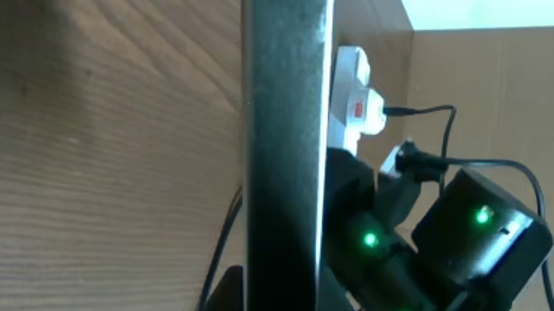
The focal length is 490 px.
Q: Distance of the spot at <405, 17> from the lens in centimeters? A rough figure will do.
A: roughly 92 cm
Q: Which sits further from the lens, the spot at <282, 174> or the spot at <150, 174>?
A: the spot at <150, 174>
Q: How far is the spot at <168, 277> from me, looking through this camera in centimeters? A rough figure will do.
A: roughly 33 cm
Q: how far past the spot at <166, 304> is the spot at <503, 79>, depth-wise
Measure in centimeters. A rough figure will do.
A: roughly 57 cm
